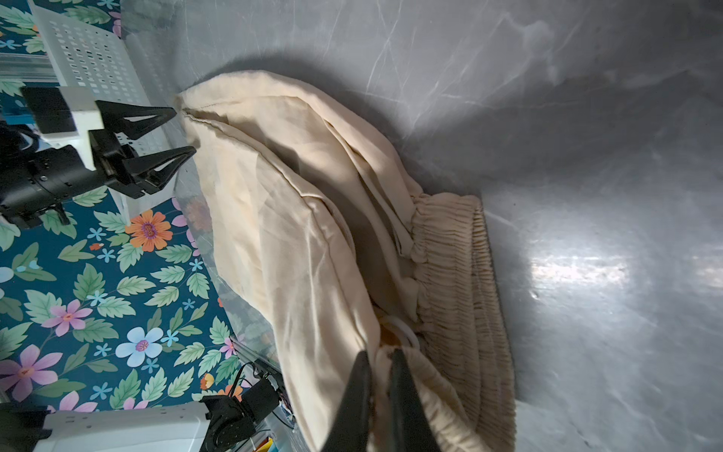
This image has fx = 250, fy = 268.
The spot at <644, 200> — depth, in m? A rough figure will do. 0.10 meters
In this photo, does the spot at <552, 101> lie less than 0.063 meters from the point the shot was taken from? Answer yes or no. no
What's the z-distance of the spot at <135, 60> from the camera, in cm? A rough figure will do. 50 centimeters
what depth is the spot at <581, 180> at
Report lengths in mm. 111 millimeters
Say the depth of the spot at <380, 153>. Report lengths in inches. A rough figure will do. 6 inches
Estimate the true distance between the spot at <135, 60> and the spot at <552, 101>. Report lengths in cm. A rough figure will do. 73 centimeters
